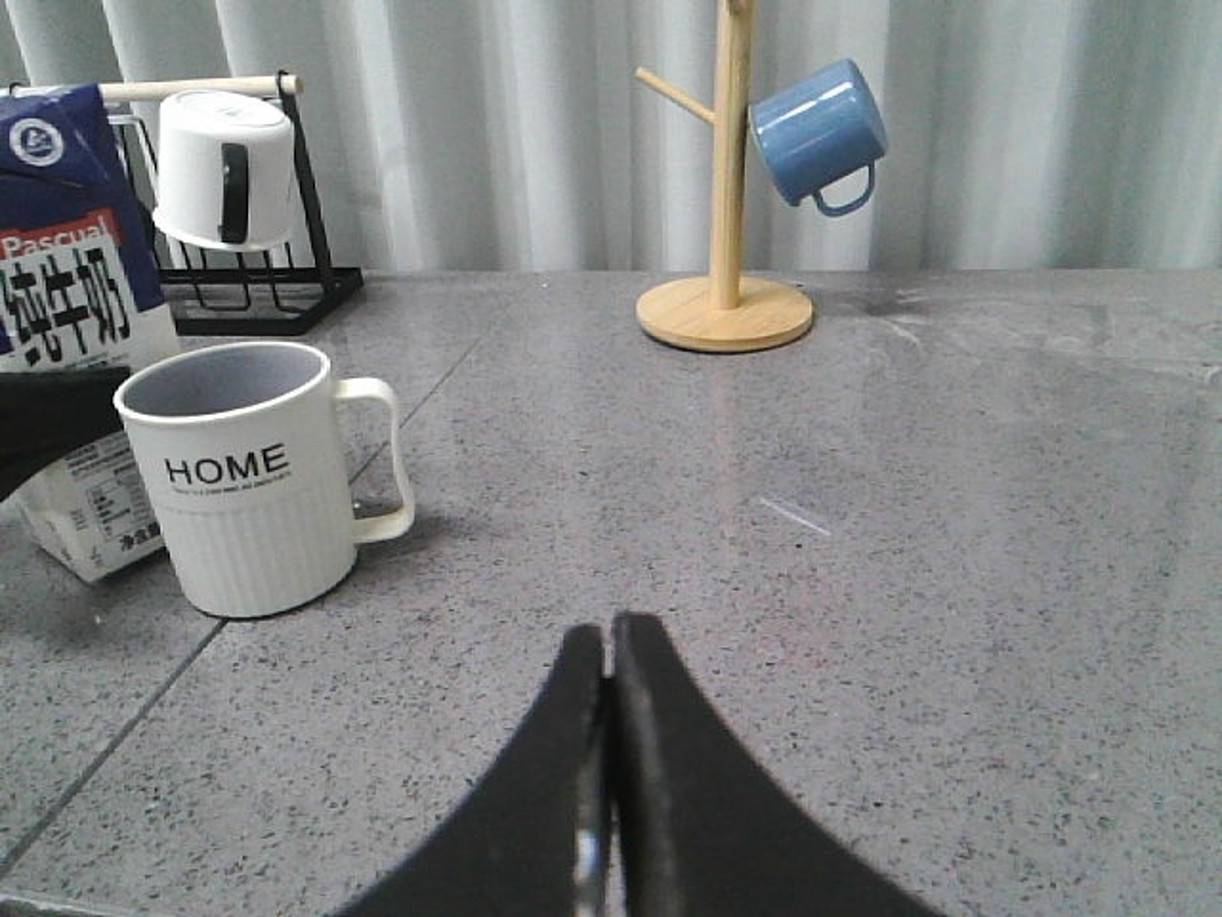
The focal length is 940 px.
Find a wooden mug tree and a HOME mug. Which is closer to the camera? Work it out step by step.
Wooden mug tree: at (718, 314), depth ≈ 66.7 cm
HOME mug: at (231, 425), depth ≈ 35.2 cm
Comparison: 35.2 < 66.7
Closer: HOME mug
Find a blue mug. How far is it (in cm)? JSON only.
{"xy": [816, 132], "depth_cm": 58.3}
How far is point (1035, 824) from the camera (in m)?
0.284
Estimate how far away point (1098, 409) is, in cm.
52.9
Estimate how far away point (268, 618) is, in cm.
39.7
